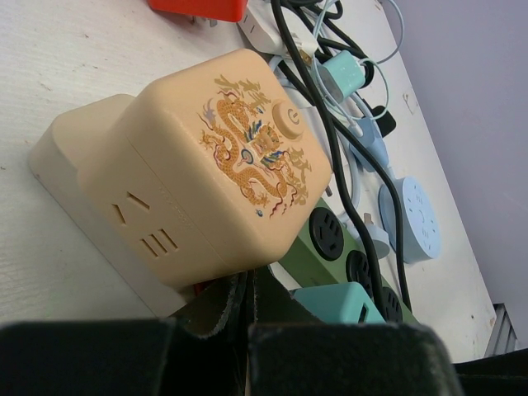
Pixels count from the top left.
Prompt: Of the green power strip seen at x=303, y=263 and the teal plug seen at x=340, y=303, which has the smaller depth?
Response: teal plug

Prompt: the beige cube adapter seen at x=193, y=181 broader than 1.1 inches
Write 1 for yes and 0 for no.
Response: 1

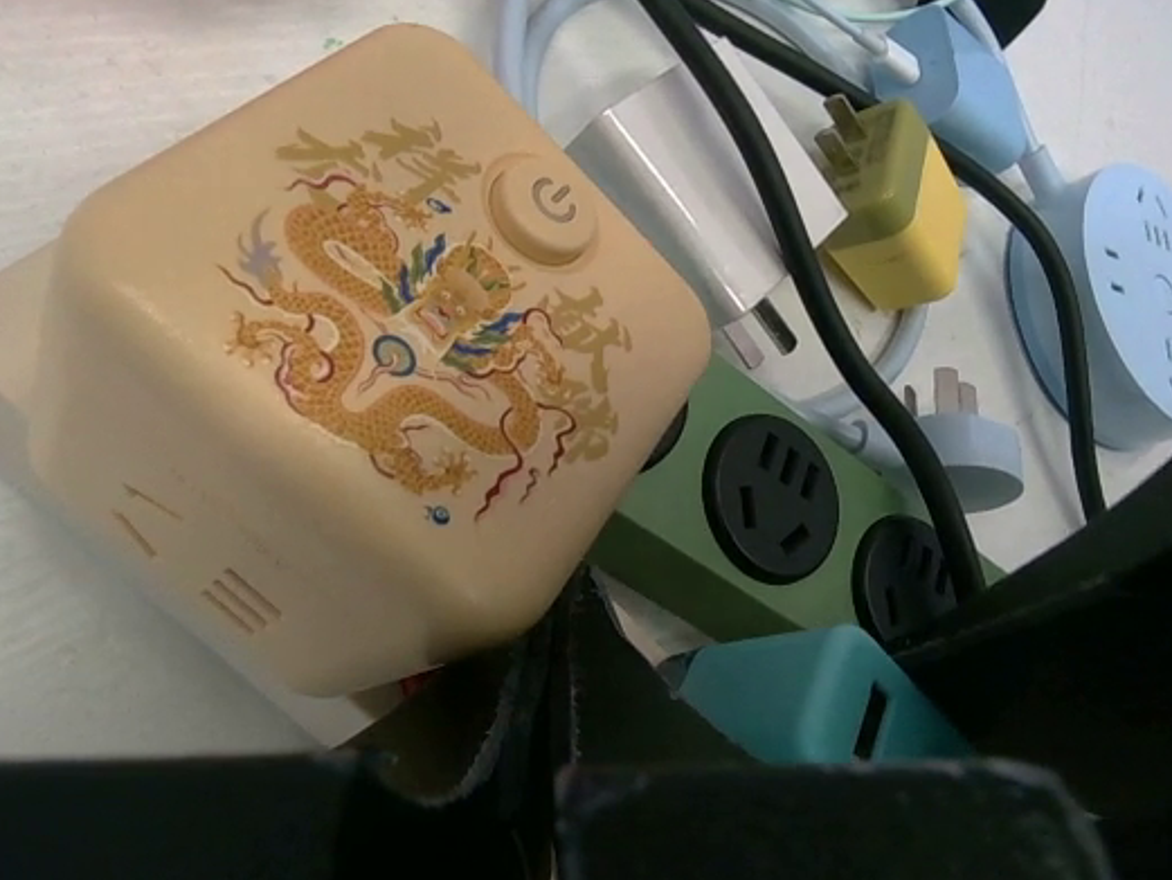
Prompt: Of the round blue socket seen at x=1161, y=309 and the beige dragon-printed cube adapter seen at x=345, y=365, which has the smaller depth?
Response: beige dragon-printed cube adapter

Prompt: the beige dragon-printed cube adapter seen at x=345, y=365 broader than 6 inches
Write 1 for yes and 0 for no.
Response: 0

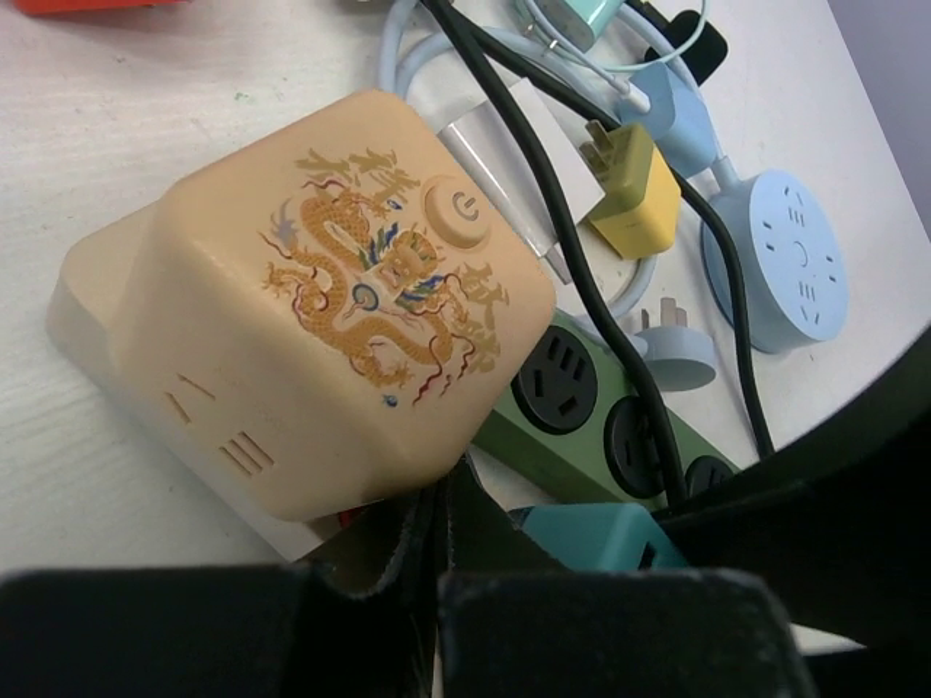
Prompt: Of the yellow plug seen at x=634, y=217 and the round blue adapter seen at x=777, y=224, which has the smaller depth?
Response: yellow plug

